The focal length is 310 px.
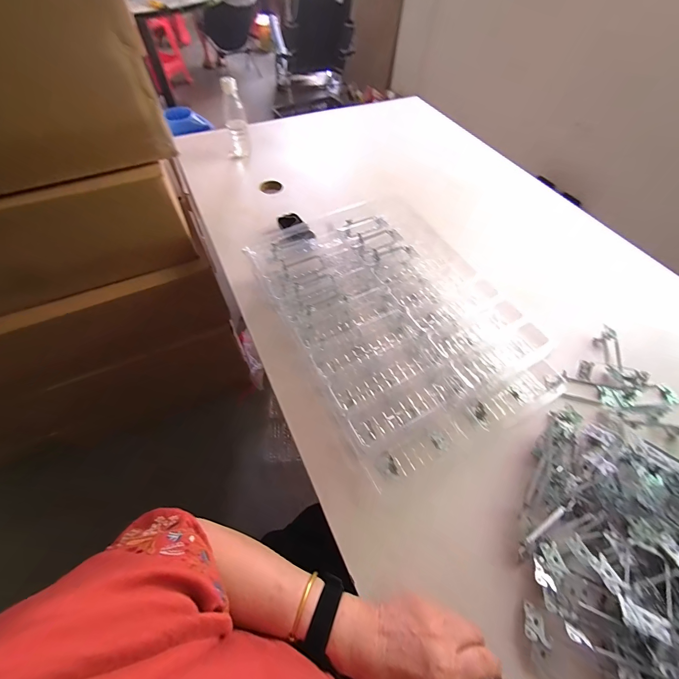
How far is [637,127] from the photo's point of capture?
1.102m

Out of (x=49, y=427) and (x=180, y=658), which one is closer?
(x=180, y=658)

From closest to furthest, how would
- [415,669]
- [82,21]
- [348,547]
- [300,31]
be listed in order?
[415,669]
[348,547]
[82,21]
[300,31]

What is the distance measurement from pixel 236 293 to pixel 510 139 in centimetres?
188.6

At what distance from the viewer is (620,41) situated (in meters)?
1.148

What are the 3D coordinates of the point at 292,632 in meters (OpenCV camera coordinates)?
(-0.046, 0.289, 0.302)

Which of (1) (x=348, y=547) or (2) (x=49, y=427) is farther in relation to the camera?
(2) (x=49, y=427)

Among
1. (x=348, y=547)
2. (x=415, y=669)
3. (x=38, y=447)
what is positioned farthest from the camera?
(x=38, y=447)

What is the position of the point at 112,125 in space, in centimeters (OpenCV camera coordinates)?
(-62.7, -59.3, 84.9)

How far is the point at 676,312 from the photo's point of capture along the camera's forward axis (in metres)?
0.626

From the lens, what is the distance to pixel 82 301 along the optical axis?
2.319 feet

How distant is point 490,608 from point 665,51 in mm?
1693

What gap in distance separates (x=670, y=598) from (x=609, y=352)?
1.170 ft

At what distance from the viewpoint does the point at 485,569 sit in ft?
1.280

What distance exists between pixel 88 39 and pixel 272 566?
1087 mm

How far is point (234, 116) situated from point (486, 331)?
2.642 feet

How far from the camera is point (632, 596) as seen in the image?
358 mm

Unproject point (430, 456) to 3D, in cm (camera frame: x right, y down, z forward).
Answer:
(12.4, 15.8, 41.7)

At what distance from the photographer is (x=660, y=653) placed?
30.9 cm

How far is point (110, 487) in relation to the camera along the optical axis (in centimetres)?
116.5

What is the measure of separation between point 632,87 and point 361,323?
4.930ft

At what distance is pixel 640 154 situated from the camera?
3.618 feet

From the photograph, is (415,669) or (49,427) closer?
(415,669)
